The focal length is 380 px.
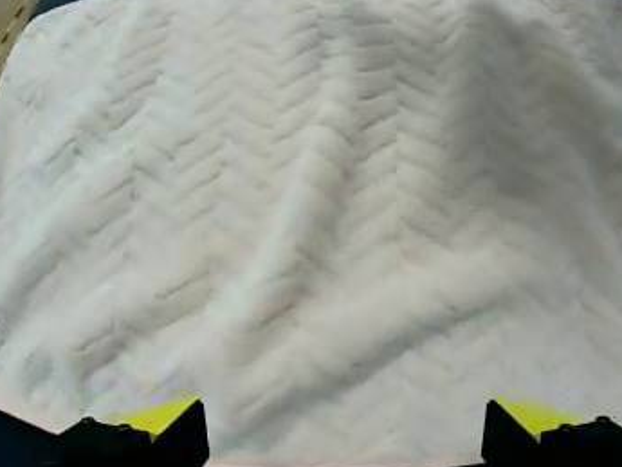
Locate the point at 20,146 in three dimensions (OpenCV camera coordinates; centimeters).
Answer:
(-20.5, -6.4, 20.7)

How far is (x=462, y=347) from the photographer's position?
16.6 cm

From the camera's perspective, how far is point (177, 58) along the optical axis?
8.09 inches

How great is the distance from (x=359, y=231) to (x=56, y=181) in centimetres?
18.5

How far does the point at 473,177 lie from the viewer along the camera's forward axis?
0.182m

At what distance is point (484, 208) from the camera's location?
17.9 centimetres

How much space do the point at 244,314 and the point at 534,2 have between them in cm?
27.8

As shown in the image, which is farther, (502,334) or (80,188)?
(80,188)

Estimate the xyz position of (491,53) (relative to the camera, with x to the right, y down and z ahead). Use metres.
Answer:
(0.105, -0.111, 0.193)

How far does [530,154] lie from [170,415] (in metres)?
0.205

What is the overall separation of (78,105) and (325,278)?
193 mm

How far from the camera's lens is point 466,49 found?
0.195 meters

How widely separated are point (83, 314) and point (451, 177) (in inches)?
8.24

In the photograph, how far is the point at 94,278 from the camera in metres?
0.185

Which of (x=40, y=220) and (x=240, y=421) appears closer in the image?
(x=240, y=421)

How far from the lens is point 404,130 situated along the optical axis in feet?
0.621

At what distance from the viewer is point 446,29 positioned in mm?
197

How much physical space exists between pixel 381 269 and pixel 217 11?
187 mm

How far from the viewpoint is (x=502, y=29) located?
19.5 centimetres

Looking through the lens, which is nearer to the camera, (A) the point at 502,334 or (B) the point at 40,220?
(A) the point at 502,334

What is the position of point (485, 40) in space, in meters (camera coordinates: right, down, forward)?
(0.104, -0.120, 0.195)
